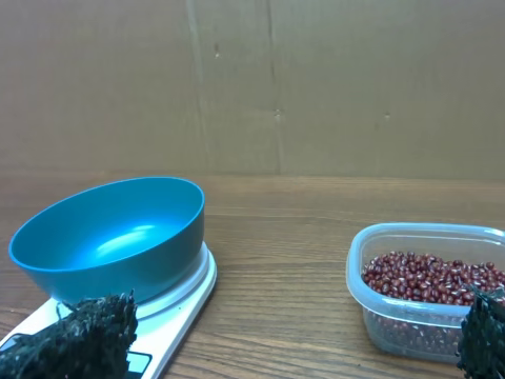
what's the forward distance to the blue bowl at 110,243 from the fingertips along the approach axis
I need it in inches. 9.8 in.
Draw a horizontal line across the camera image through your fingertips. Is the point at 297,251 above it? Yes.
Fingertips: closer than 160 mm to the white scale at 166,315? No.
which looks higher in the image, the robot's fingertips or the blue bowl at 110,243 The blue bowl at 110,243.
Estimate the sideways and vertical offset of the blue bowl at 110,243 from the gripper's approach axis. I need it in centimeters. Left by 21.9 cm, down by 14.6 cm.
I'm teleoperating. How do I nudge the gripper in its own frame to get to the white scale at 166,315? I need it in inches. Left by 5.0 in, down by 6.5 in, forward by 6.4 in.
